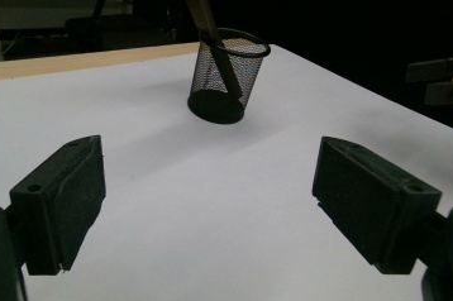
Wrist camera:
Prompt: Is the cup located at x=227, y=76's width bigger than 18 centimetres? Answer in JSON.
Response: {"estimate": false}

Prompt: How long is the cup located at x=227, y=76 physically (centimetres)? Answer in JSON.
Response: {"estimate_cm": 12.8}

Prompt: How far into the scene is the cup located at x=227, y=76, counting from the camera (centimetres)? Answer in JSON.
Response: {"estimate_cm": 32.7}

